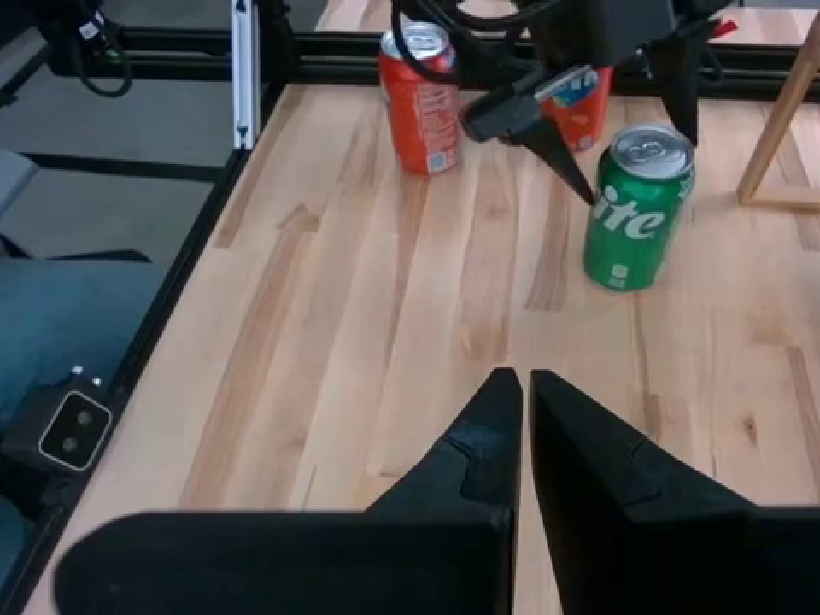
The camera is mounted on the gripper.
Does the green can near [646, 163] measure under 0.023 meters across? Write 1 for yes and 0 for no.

0

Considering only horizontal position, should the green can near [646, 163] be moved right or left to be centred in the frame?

left

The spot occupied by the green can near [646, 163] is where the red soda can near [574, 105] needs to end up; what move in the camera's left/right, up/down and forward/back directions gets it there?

right: 0.023 meters, down: 0.086 meters, back: 0.136 meters

